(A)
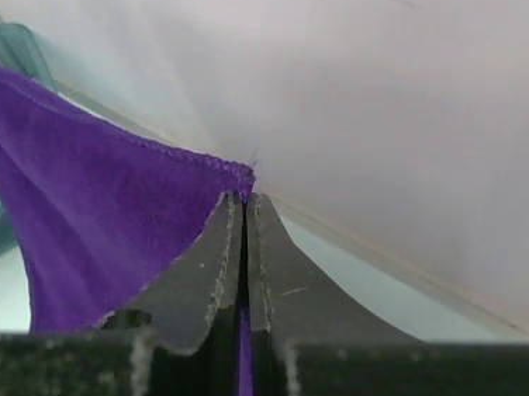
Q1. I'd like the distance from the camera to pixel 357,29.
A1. 25.7 centimeters.

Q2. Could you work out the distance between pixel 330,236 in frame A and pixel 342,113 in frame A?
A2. 13.5 centimeters.

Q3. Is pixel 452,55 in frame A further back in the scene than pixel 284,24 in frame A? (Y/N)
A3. N.

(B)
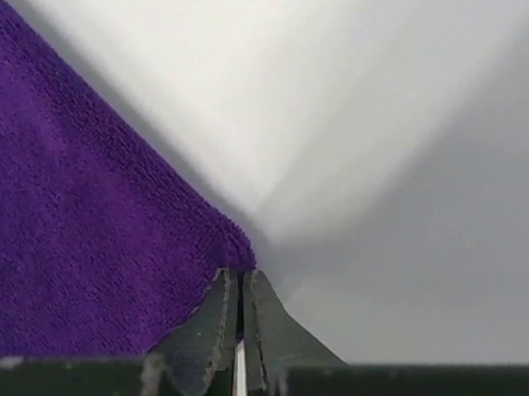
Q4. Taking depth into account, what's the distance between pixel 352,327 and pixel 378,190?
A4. 4.1 centimeters.

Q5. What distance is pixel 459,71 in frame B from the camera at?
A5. 14.1 centimeters.

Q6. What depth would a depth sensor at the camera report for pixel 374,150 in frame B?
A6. 14.9 centimeters.

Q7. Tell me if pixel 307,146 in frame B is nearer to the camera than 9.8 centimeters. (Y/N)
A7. N.

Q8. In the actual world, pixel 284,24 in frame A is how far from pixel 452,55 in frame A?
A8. 9.8 centimeters.

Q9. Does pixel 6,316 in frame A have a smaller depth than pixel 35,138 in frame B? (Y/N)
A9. N.

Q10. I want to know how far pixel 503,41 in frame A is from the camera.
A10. 21.1 centimeters.

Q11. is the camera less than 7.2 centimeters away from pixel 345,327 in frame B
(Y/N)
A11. N.

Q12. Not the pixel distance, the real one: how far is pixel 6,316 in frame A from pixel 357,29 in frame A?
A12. 45.1 centimeters.

